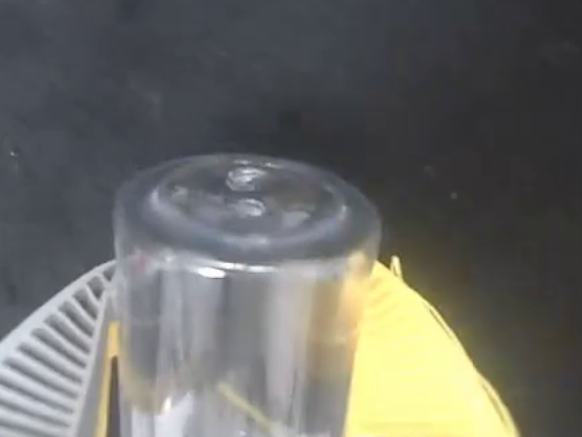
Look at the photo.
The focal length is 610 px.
Query: How far does the camera sit from the point at x=571, y=364?
(A) 17 centimetres
(B) 10 centimetres
Result: (A) 17 centimetres
Query: Report the depth value at the point at x=247, y=4.
(A) 12 centimetres
(B) 43 centimetres
(C) 83 centimetres
(D) 23 centimetres
Result: (A) 12 centimetres
Query: Which one is deeper in the image, the point at x=186, y=55 or the point at x=411, y=227?
(A) the point at x=186, y=55
(B) the point at x=411, y=227
Result: (B) the point at x=411, y=227
Query: The point at x=301, y=80 is how far from the camera?
(A) 6 centimetres
(B) 13 centimetres
(C) 3 centimetres
Result: (B) 13 centimetres
Query: what is distance of the point at x=19, y=234 to the camera
(A) 36 centimetres
(B) 22 centimetres
(C) 14 centimetres
(D) 8 centimetres
Result: (C) 14 centimetres
Query: please estimate depth for the point at x=472, y=92
(A) 13 centimetres
(B) 29 centimetres
Result: (A) 13 centimetres
Query: For the log: distance between the point at x=571, y=364 and the point at x=19, y=234?
(A) 14 centimetres
(B) 27 centimetres
Result: (A) 14 centimetres
Query: Distance from the point at x=411, y=227 to the point at x=186, y=55?
(A) 7 centimetres
(B) 4 centimetres
Result: (A) 7 centimetres
